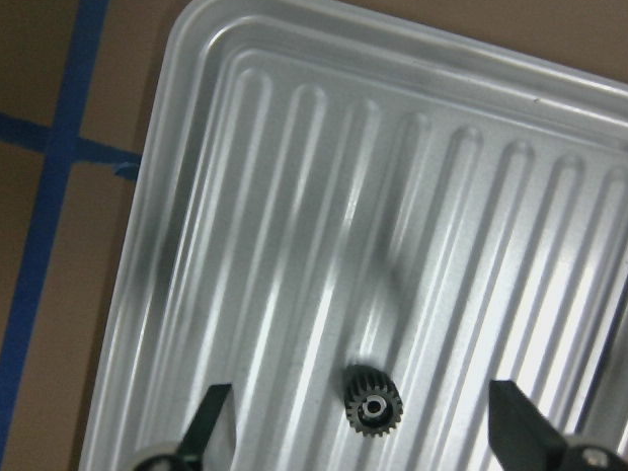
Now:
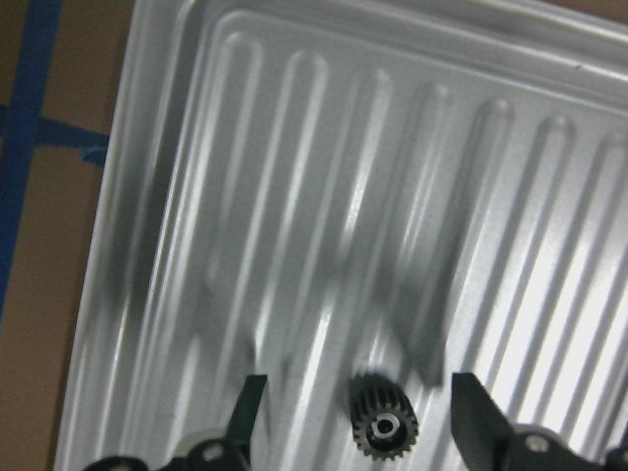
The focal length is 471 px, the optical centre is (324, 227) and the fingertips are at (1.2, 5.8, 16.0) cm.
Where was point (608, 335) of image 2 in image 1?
[565, 329]
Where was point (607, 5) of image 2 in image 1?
[558, 51]
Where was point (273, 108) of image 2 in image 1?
[280, 132]
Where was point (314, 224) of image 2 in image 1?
[314, 231]
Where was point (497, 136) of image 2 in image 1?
[469, 157]
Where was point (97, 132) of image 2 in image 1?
[128, 150]
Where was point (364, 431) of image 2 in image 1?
[356, 411]
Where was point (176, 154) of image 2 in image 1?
[196, 170]
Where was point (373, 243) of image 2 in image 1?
[364, 248]
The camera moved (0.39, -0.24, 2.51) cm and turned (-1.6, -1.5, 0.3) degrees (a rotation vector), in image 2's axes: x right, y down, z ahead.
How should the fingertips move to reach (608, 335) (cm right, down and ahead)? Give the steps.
Match in image 1: (565, 329)
Lens distortion: small
Corrected for the turn = (565, 329) rotated by (1.6, 1.5, -0.3) degrees = (580, 315)
Disparity in x = 580 - 608 = -28 px
Pixels from centre = 580 - 324 = 256 px
Depth = (focal length · move right - pixels from centre · move ahead) / disparity = (471 · 0.39 - 256 · 2.51) / (-28) = (183.69 - 642.56) / (-28) = -458.87 / (-28) = 16.4 cm
Right of the camera = (x - centre x) · depth / focal length = (608 - 324) · 16.4 / 471 = 9.9 cm
Down from the camera = (y - centre y) · depth / focal length = (335 - 227) · 16.4 / 471 = 3.8 cm
Offset = (right, down, depth) - fingertips = (9.9, 3.8, 16.4) - (1.2, 5.8, 16.0) = (8.7, -2.0, 0.4) cm
Between the fingers? no
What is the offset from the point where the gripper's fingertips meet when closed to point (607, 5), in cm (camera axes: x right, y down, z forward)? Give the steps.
Match in image 1: (558, 51)
Lens distortion: small
Corrected for the turn = (558, 51) rotated by (1.6, 1.5, -0.3) degrees = (575, 32)
Disparity in x = 575 - 607 = -32 px
Pixels from centre = 575 - 324 = 251 px
Depth = (focal length · move right - pixels from centre · move ahead) / disparity = (471 · 0.39 - 251 · 2.51) / (-32) = (183.69 - 630.01) / (-32) = -446.32 / (-32) = 13.9 cm
Right of the camera = (x - centre x) · depth / focal length = (607 - 324) · 13.9 / 471 = 8.4 cm
Down from the camera = (y - centre y) · depth / focal length = (5 - 227) · 13.9 / 471 = -6.6 cm
Offset = (right, down, depth) - fingertips = (8.4, -6.6, 13.9) - (1.2, 5.8, 16.0) = (7.2, -12.4, -2.1) cm
Between the fingers? no
